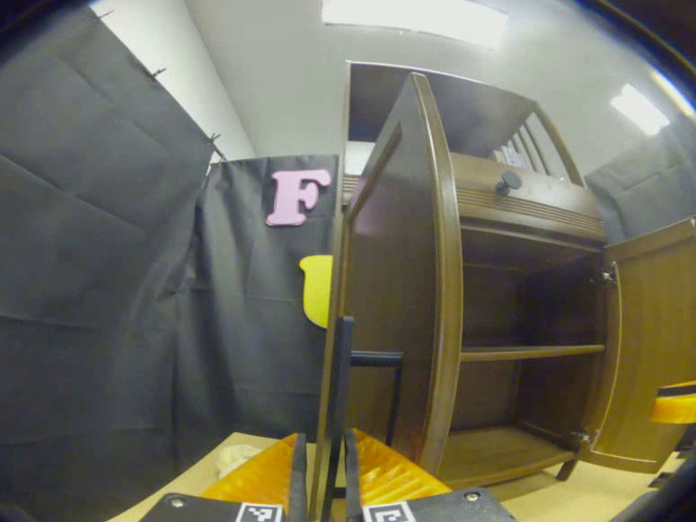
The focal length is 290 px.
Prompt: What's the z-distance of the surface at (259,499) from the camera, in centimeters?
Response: 5.5 centimeters or so.

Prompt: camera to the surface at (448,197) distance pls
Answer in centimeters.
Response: Approximately 12.0 centimeters.

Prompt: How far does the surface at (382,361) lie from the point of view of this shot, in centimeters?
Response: Its depth is about 13.0 centimeters.

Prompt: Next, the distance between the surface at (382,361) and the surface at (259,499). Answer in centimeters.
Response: It's about 9.0 centimeters.

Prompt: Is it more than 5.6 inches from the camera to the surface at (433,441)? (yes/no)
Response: no

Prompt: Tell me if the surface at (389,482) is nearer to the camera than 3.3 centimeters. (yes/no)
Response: no

